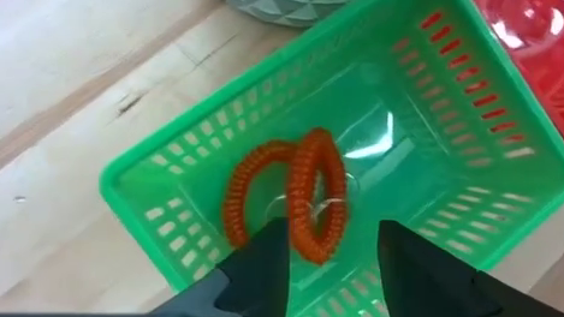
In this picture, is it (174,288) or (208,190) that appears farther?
(208,190)

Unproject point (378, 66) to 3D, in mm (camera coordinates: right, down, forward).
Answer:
(50, -48, 201)

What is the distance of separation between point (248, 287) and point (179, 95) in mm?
143

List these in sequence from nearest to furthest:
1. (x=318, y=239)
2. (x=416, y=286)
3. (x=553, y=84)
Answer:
(x=416, y=286), (x=318, y=239), (x=553, y=84)

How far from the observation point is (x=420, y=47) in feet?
0.59

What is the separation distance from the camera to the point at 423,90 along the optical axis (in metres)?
0.20

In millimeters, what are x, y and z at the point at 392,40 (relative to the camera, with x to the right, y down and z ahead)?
(55, -59, 192)

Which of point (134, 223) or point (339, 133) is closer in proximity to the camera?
point (134, 223)

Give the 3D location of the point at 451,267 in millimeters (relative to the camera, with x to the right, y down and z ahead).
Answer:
(33, 21, 73)

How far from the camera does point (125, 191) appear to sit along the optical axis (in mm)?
136

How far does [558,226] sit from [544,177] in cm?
8.3

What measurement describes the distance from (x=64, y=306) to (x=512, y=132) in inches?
8.49

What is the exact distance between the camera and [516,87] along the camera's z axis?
151 millimetres

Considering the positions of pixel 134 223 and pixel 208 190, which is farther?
pixel 208 190

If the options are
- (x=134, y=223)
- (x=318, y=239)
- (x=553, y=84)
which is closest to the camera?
(x=134, y=223)

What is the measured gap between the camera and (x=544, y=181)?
0.16 metres

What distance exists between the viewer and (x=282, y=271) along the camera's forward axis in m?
0.09

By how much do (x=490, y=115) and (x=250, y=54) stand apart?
0.12 m

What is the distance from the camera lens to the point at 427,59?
18.2cm

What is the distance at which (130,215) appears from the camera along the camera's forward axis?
0.434ft

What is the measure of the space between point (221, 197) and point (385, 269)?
0.348ft

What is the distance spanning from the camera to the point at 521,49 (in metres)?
0.21

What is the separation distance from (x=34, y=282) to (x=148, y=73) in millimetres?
109
